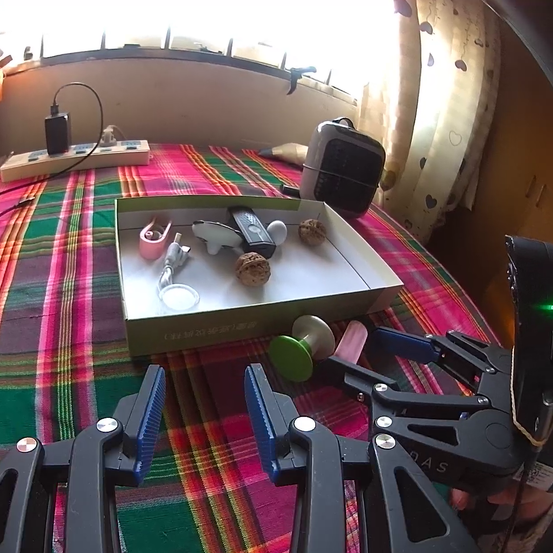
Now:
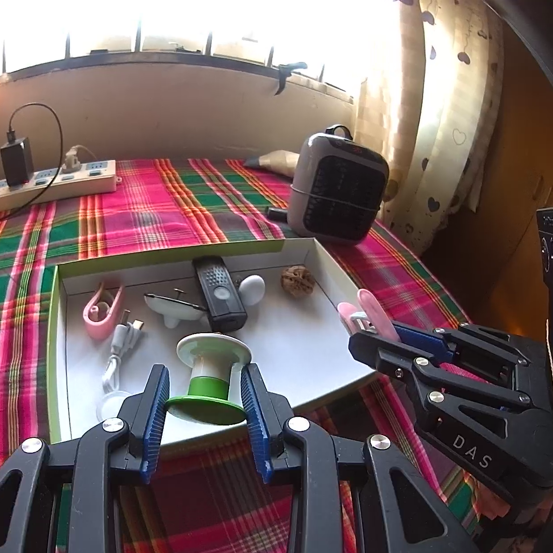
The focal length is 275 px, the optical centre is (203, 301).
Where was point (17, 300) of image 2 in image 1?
[69, 233]
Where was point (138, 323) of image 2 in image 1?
[186, 248]
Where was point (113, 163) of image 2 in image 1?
[145, 142]
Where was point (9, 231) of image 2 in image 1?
[52, 188]
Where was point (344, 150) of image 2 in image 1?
[348, 135]
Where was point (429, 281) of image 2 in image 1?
[425, 254]
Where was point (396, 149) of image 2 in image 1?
[394, 144]
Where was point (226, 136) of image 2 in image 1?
[242, 129]
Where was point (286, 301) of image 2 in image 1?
[303, 247]
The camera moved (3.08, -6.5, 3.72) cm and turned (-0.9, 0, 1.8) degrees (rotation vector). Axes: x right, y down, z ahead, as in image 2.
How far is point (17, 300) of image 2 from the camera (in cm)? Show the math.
Match in image 1: (69, 233)
Lens distortion: too large to triangulate
Estimated depth ≈ 20.3 cm
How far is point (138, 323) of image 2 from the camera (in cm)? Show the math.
Match in image 1: (186, 248)
Lens distortion: small
Without the rotation = (186, 248) rotated by (0.9, 0, -1.8) degrees = (184, 244)
Parallax in y = 244 − 323 = -79 px
Pixels from centre = 244 − 301 = -57 px
Depth = (focal length × move down − pixels from centre × move ahead) ÷ parallax = (275 × (-6.5) − (-57) × 3.72) ÷ (-79) = (-1787.5 − (-212.04)) ÷ (-79) = -1575.46 ÷ (-79) = 19.9 cm
